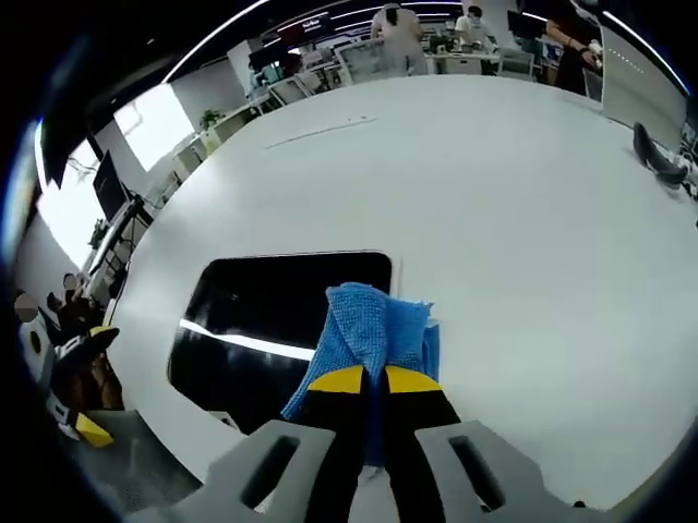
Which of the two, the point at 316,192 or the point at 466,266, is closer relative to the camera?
the point at 466,266

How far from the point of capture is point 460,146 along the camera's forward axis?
0.27m

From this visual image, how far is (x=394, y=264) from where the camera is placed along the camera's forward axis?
17.3 centimetres

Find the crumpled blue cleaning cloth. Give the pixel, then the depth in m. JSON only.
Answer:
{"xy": [371, 327], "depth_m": 0.113}

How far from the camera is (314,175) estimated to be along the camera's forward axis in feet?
0.99

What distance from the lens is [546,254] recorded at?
144mm

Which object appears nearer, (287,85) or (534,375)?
(534,375)

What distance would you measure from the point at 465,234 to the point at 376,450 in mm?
167

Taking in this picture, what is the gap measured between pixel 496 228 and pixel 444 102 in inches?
16.21

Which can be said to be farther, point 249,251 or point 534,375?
point 249,251

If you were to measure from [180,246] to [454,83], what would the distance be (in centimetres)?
85.4

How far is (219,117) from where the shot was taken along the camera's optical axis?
2.96m

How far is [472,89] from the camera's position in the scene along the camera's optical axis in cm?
45.3

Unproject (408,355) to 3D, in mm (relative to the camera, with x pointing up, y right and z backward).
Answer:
(-46, 24, -109)

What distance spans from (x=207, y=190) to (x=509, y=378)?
617mm

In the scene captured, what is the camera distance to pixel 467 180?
0.715 ft

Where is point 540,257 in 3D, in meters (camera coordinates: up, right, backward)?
(0.006, 0.145, -0.144)

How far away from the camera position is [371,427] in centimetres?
8.8
